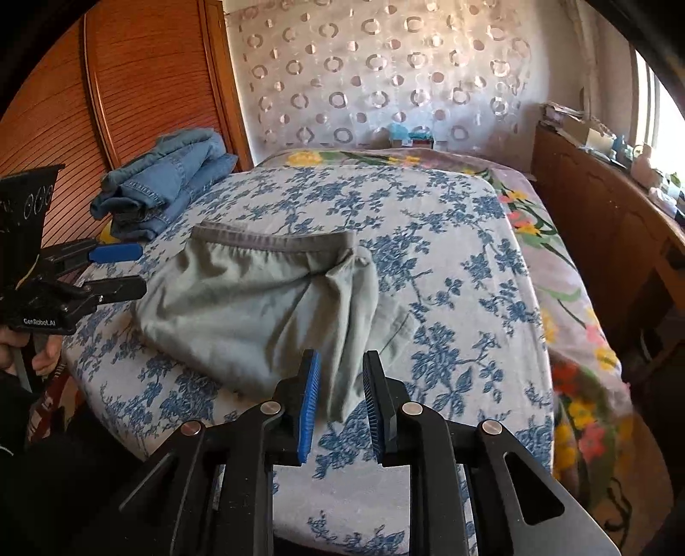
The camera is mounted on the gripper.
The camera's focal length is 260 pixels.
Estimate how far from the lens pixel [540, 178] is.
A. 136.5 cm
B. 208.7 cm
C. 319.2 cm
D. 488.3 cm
A
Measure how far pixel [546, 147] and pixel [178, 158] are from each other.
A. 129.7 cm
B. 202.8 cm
B
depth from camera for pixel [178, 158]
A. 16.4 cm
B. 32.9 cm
B
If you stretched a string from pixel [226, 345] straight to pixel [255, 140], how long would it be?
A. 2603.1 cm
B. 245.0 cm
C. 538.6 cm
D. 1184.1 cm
B
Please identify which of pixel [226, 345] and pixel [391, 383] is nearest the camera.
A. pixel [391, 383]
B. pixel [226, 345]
A
